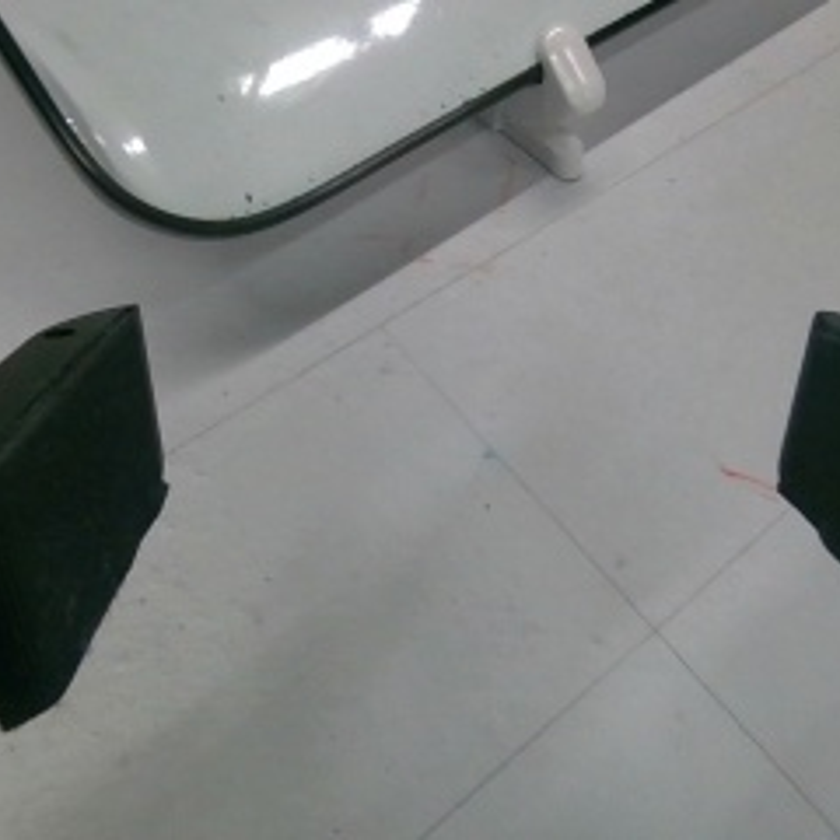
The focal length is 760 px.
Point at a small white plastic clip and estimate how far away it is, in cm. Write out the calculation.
Location: (537, 117)
Edges: (533, 153), (591, 54)
Size in the image = √((591 − 533)² + (153 − 54)²) = 115 px
True size ≈ 3.1 cm
Depth = focal length × true size / size in the image = 760 × 3.1 / 115 = 20.5 cm
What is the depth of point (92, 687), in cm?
14.3
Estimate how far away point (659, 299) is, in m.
0.192
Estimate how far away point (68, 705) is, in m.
0.142
